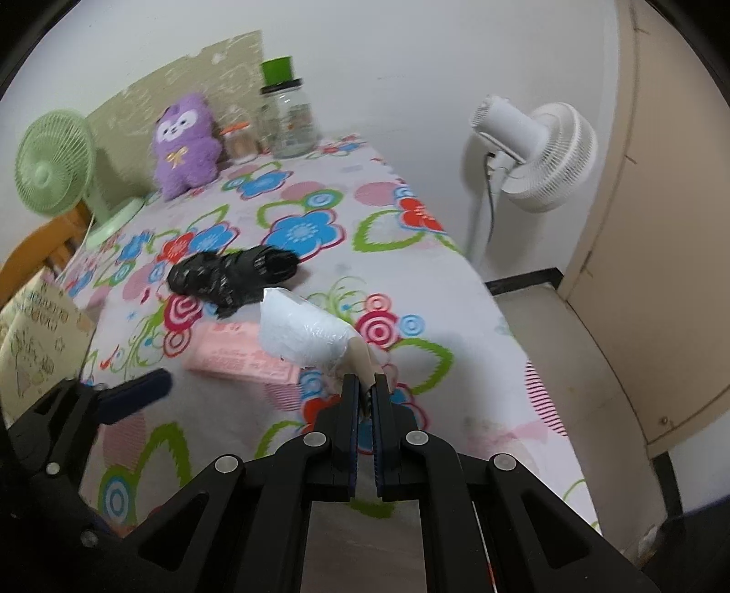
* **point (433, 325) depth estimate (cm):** 17.2
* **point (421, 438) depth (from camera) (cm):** 7.7
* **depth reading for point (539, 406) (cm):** 12.8
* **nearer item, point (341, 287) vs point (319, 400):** point (319, 400)
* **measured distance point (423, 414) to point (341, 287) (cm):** 10.7
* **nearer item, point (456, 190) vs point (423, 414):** point (423, 414)
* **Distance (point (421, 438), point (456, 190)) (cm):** 76.4
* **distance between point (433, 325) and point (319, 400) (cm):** 8.2
